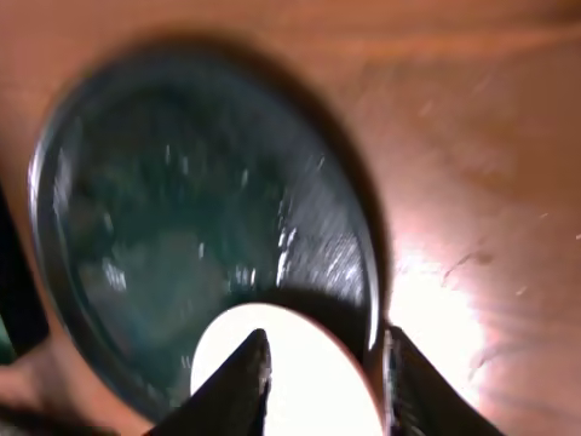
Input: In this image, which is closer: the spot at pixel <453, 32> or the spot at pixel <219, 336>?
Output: the spot at pixel <453, 32>
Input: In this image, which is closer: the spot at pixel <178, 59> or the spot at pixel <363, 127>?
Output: the spot at pixel <363, 127>
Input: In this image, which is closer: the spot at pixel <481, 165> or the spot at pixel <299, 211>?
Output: the spot at pixel <481, 165>
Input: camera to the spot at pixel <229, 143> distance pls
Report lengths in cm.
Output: 30.4 centimetres
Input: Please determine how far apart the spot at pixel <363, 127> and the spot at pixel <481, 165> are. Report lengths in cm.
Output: 7.9 centimetres
